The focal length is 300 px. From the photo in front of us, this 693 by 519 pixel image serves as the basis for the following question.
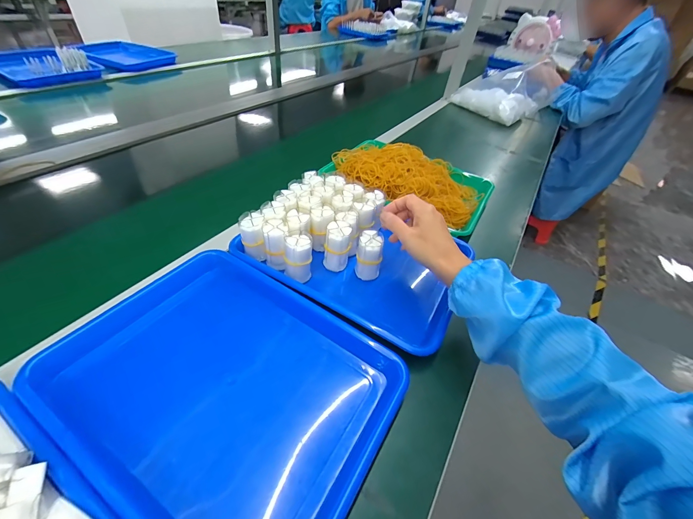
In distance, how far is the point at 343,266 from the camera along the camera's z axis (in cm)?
47.2

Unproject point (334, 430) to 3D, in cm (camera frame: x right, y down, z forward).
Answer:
(-1.2, 17.9, 31.7)

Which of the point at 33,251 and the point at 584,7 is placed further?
the point at 584,7

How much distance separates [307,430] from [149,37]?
96.79 inches

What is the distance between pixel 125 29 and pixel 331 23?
1.221 meters

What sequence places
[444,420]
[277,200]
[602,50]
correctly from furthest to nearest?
[602,50] → [277,200] → [444,420]

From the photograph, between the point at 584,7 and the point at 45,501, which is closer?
the point at 45,501

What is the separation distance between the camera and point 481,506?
806mm

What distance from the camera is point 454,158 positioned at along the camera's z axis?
1.204m

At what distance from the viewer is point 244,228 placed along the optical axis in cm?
42.4

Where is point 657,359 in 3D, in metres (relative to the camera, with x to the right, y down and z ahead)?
(1.370, 0.442, 1.339)

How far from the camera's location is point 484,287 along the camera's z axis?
325 millimetres

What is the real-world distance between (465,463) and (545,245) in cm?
119.9

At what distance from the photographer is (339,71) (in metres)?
2.349

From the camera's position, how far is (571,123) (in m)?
1.173

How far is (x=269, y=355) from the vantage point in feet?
1.240

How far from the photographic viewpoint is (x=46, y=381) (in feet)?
0.970

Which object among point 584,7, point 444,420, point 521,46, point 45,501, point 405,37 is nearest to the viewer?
point 45,501

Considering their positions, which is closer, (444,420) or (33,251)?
(444,420)

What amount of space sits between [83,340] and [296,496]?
28.4 cm

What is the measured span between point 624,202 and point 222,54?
2.935 metres

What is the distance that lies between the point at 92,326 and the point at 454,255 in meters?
0.428

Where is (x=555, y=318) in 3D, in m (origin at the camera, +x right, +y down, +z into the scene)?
(0.207, 0.059, 0.301)
